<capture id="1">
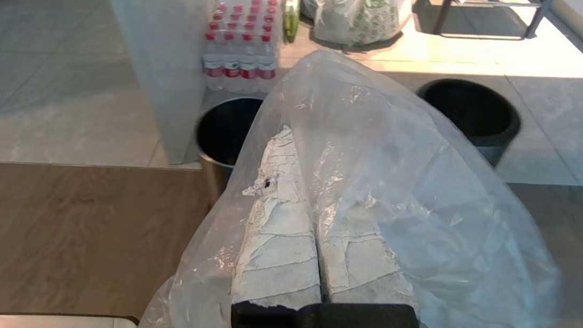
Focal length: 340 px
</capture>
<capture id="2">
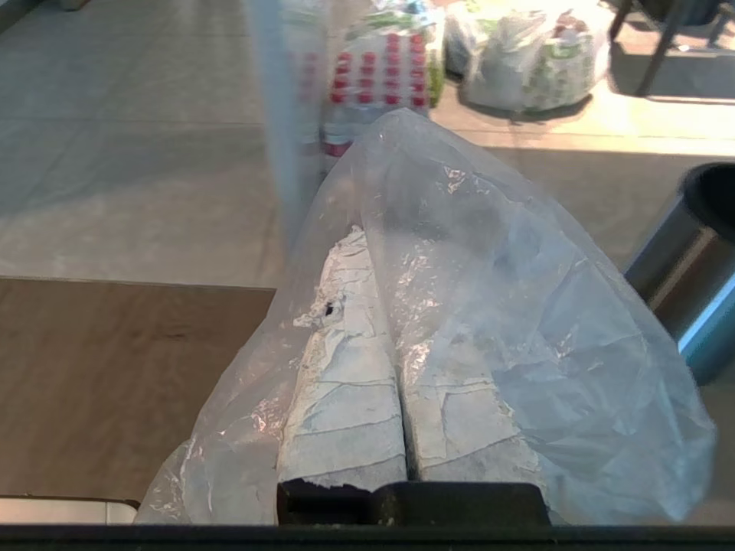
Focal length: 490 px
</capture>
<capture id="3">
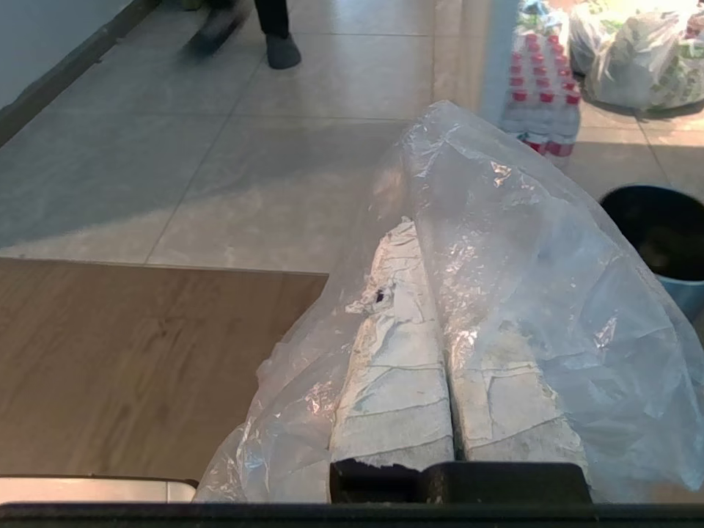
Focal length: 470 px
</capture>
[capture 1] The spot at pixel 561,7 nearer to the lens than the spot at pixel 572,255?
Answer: no
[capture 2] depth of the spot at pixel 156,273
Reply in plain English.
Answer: Seen from the camera, the spot at pixel 156,273 lies at a depth of 100.1cm.
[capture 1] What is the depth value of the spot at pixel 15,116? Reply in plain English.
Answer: The spot at pixel 15,116 lies at roughly 111.8cm from the camera.
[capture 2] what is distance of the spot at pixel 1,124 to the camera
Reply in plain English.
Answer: Measured from the camera, the spot at pixel 1,124 is 136.4cm away.
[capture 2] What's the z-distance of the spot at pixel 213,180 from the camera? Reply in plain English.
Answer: Looking through the camera, the spot at pixel 213,180 is about 121.7cm away.
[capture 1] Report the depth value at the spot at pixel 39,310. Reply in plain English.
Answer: Measured from the camera, the spot at pixel 39,310 is 67.7cm away.
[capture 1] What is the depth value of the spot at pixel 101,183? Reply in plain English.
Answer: In camera coordinates, the spot at pixel 101,183 has a depth of 94.0cm.
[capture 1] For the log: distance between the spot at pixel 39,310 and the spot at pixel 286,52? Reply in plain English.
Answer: In the real scene, the spot at pixel 39,310 and the spot at pixel 286,52 are separated by 117.0cm, point to point.
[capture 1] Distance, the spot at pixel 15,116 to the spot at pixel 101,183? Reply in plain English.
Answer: From the spot at pixel 15,116 to the spot at pixel 101,183 it is 49.8cm.
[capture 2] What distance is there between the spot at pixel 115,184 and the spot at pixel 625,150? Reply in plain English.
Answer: distance from the spot at pixel 115,184 to the spot at pixel 625,150 is roughly 133.4cm
